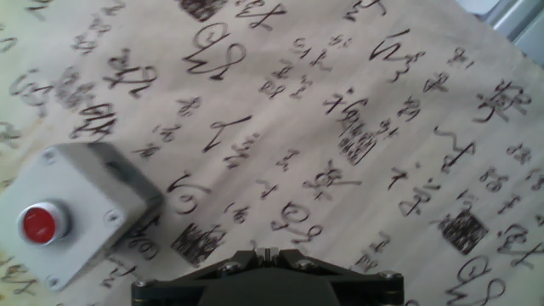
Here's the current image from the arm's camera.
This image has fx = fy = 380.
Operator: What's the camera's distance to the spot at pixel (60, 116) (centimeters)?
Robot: roughly 33.3 cm
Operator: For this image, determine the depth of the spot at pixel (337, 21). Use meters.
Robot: roughly 0.323 m
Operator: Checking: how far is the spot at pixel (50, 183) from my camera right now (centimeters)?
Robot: roughly 25.3 cm
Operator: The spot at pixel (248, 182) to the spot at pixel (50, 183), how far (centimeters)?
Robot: roughly 14.7 cm
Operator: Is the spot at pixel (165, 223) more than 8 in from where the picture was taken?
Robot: yep
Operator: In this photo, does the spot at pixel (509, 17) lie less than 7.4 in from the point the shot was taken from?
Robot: nope
